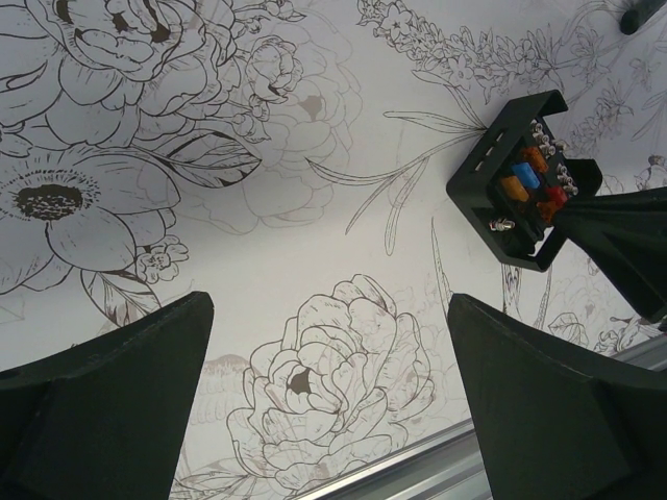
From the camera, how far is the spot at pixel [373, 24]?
0.224 m
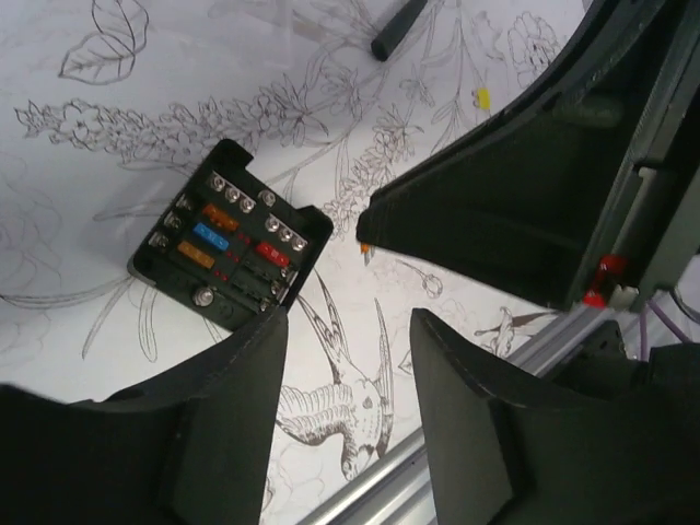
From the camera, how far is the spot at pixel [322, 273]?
0.300 m
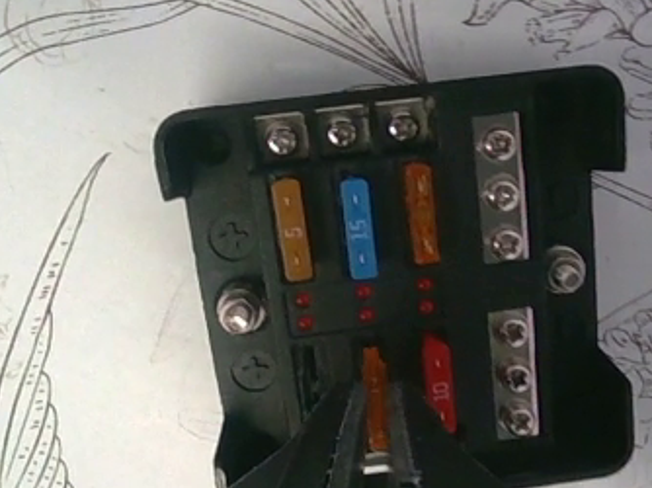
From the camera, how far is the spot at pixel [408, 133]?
0.151 m
